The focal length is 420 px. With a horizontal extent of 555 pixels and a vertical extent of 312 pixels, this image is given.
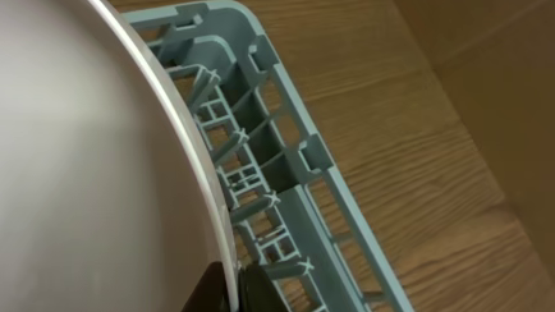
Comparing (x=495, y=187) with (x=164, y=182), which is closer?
(x=164, y=182)

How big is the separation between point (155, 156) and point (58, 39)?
0.038 m

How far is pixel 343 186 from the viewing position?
32.9 centimetres

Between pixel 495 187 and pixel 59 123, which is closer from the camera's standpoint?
pixel 59 123

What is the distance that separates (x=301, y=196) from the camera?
0.361 m

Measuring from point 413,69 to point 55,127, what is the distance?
0.575m

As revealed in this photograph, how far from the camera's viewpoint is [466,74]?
1.949 ft

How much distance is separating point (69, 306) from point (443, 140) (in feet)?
1.800

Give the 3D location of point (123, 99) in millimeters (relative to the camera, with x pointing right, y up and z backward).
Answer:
(-39, 14, -100)

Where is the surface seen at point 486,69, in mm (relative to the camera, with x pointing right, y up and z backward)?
(275, 115, -571)

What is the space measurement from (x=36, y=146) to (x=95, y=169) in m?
0.018

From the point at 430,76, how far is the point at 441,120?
7.2 centimetres

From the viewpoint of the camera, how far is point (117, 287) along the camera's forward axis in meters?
0.111

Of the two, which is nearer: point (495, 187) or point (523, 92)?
point (523, 92)

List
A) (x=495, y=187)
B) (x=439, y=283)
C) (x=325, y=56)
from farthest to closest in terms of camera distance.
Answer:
1. (x=495, y=187)
2. (x=325, y=56)
3. (x=439, y=283)

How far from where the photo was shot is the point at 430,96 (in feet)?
1.979

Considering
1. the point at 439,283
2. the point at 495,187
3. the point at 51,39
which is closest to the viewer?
the point at 51,39

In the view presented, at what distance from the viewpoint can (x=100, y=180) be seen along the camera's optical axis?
10.6 centimetres

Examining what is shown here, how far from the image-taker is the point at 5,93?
0.103 m

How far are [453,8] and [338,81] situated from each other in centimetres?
20.4

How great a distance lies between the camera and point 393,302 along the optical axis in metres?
0.324

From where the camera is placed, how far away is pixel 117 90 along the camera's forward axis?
0.100 metres

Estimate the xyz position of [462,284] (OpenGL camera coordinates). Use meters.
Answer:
(0.209, -0.146, -0.503)
